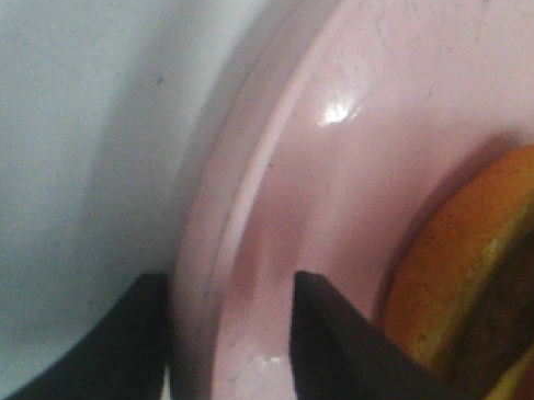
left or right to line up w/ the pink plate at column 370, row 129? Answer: right
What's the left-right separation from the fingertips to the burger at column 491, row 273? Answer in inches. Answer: right: 2.6 inches
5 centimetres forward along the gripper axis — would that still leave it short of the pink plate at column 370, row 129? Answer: nope
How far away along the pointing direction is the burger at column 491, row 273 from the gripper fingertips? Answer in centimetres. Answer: 1.7 centimetres
